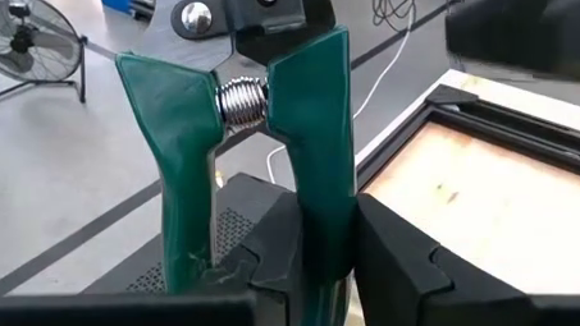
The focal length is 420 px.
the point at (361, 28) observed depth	3.343 metres
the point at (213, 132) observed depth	0.085 metres
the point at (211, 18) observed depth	0.080 metres
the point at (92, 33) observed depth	3.034 metres
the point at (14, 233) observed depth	1.503 metres
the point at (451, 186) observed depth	0.480 metres
